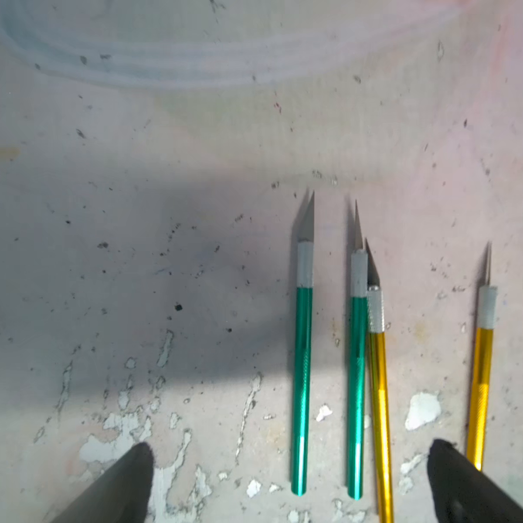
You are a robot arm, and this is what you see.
Suppose you drive the end effector forward by 2 cm. Would you still come up short of the green knife at (302,362)? True or false?
true
The gold knife at (480,375) left of the gripper? True or false?
false
In the direction the fingers point, how far is the gold knife at (480,375) ahead of the jaws? (in cm) Just the number.
5.3
